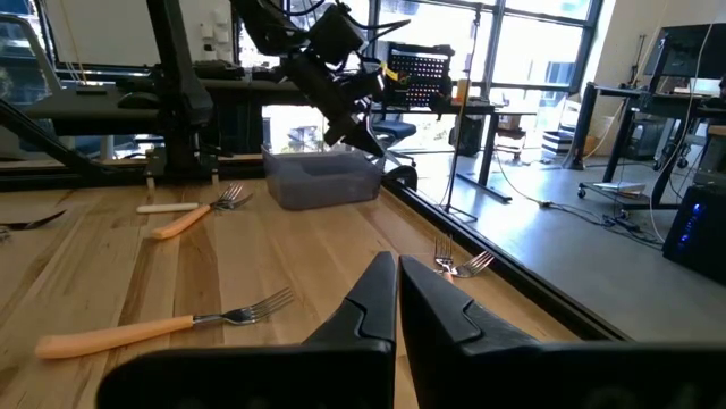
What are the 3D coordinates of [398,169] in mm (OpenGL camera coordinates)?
(58, 71, -732)

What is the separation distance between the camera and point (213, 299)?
1.223 feet

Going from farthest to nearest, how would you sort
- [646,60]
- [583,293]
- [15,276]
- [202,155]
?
[646,60] → [583,293] → [202,155] → [15,276]

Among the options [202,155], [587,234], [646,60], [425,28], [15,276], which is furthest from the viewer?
[646,60]

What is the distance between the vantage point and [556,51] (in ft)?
14.824

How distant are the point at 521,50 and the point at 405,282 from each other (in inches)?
196.66

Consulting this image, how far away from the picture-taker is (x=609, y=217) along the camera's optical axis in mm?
2986

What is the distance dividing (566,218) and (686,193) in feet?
2.584

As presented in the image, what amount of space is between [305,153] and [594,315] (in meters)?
0.463

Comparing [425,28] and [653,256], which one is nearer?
[653,256]

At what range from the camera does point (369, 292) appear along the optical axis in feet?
0.252

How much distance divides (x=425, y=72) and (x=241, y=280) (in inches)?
94.13

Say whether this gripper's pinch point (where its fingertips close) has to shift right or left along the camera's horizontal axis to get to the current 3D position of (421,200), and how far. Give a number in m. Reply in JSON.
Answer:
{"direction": "right", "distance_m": 0.080}

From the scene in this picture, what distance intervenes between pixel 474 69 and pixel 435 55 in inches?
78.84

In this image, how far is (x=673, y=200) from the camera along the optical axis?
120.79 inches

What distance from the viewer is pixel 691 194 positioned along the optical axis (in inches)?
91.18

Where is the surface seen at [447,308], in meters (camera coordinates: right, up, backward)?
(0.015, -0.020, -0.071)

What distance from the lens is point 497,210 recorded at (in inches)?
119.92

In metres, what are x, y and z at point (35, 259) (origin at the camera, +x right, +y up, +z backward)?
(-0.377, -0.061, -0.412)

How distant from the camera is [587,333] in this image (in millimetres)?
354

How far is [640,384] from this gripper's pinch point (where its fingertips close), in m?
0.075

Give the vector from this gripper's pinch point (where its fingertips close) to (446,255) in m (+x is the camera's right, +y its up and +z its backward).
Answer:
(0.093, -0.048, -0.387)

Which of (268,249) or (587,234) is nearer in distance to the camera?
(268,249)

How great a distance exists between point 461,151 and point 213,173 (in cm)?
338.4

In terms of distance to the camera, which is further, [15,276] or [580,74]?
[580,74]

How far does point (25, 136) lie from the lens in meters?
0.582

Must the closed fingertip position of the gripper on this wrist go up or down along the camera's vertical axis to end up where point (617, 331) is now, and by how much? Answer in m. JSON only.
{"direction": "down", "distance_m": 0.100}
